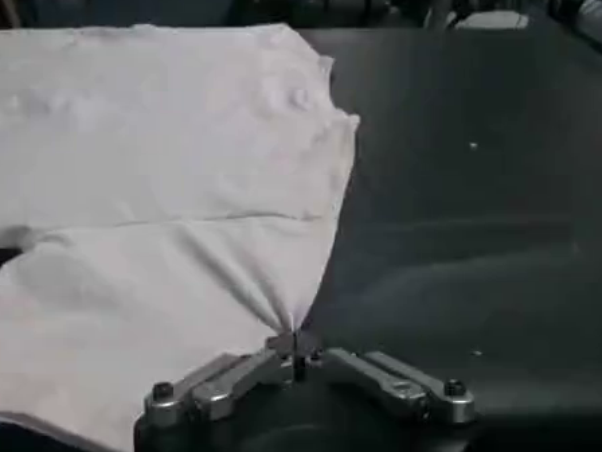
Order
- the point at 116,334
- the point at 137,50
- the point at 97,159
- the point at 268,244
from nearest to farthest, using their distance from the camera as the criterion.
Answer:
the point at 116,334
the point at 268,244
the point at 97,159
the point at 137,50

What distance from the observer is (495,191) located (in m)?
0.36

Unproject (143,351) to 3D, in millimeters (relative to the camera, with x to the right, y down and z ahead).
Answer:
(-84, 66, 225)

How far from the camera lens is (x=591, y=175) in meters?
0.38

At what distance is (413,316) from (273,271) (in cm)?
8.6

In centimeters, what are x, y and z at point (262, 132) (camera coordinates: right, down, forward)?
(-3.6, -8.7, 41.1)

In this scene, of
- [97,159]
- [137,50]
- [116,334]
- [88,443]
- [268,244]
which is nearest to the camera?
[88,443]

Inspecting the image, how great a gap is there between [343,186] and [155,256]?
15.5 cm

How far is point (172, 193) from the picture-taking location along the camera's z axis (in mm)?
333

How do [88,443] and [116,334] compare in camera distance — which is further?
[116,334]

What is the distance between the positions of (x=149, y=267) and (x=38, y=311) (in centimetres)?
6.6

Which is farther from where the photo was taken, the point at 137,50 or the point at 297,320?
the point at 137,50

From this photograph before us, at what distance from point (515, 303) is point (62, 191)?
0.33 m

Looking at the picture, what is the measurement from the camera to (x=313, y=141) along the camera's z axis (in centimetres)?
39.7

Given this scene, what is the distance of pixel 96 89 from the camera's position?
0.47m

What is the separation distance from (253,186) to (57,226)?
145mm

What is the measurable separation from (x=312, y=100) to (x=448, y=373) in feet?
1.03

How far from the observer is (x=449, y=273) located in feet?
0.93

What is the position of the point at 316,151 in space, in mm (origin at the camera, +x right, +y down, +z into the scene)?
(13, -65, 386)

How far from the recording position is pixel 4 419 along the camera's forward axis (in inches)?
7.68

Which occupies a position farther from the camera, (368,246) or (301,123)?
(301,123)

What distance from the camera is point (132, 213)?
0.31 m

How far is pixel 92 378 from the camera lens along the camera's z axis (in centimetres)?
21.1
